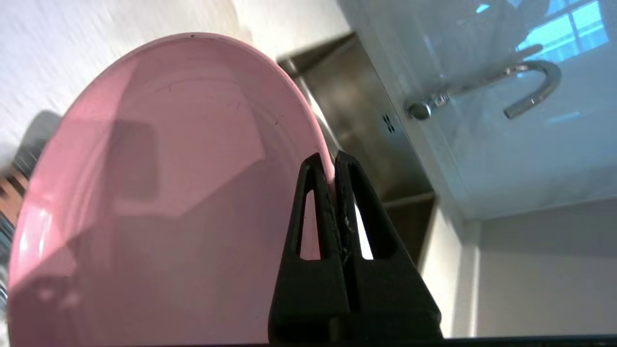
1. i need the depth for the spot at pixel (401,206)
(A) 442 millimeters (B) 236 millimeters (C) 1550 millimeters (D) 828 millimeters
(D) 828 millimeters
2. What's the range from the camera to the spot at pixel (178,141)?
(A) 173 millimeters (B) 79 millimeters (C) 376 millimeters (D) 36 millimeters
(A) 173 millimeters
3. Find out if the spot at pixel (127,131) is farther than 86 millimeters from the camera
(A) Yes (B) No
(A) Yes
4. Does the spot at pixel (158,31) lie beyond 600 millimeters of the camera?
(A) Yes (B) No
(B) No
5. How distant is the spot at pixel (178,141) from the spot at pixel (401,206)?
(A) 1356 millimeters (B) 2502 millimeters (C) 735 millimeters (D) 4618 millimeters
(C) 735 millimeters
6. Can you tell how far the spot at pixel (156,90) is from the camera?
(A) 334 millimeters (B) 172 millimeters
(B) 172 millimeters
